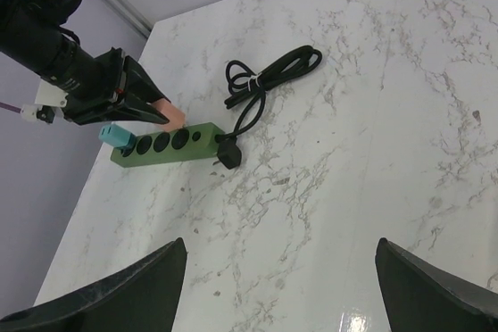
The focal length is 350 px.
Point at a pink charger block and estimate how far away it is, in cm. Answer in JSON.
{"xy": [175, 116], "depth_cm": 52.2}
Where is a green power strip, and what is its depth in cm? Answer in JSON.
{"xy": [189, 143], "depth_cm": 53.9}
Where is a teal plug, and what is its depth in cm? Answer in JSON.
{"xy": [116, 136], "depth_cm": 58.5}
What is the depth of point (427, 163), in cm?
37.7
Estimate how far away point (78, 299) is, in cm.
8.7
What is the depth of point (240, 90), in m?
0.575
